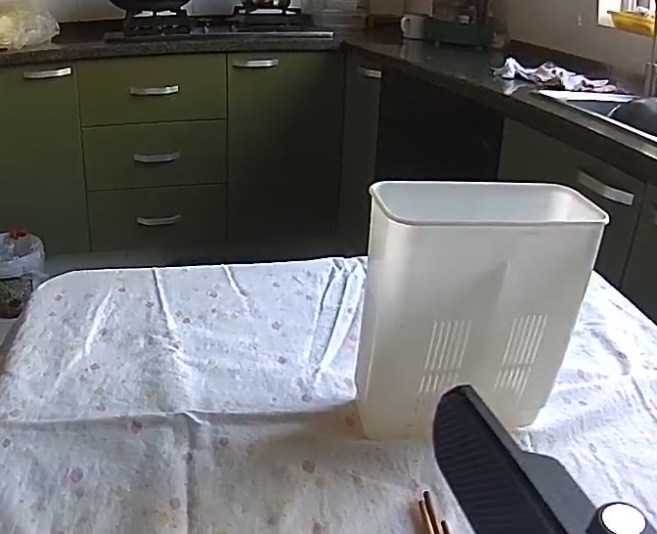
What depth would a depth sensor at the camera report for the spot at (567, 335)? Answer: It's 37.0 cm away.
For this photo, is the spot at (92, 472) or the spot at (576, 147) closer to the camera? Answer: The spot at (92, 472), by the look of it.
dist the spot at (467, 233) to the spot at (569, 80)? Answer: 113.2 cm
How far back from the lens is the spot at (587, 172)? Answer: Looks like 95.2 cm.
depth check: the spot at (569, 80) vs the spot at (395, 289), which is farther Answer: Farther: the spot at (569, 80)
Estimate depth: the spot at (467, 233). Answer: The depth is 31.9 cm.
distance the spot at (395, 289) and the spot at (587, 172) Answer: ~75.9 cm
